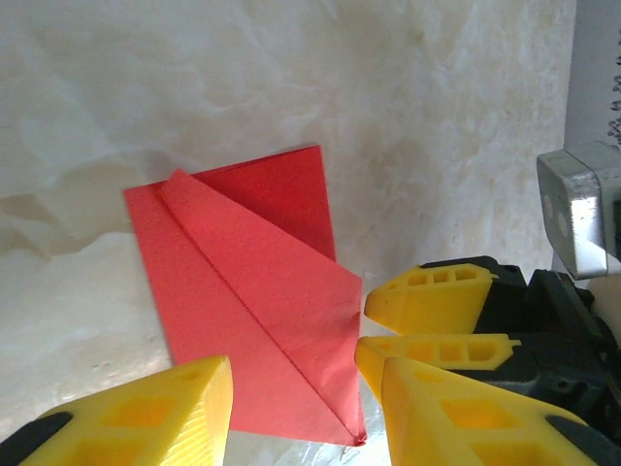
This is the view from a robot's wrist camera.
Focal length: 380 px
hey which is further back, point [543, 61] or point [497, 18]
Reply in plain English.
It would be point [543, 61].

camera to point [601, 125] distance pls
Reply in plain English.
54 cm.

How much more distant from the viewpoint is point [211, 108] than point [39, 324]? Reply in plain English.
By about 3 cm.

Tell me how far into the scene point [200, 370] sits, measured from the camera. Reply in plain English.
Maybe 8 cm.

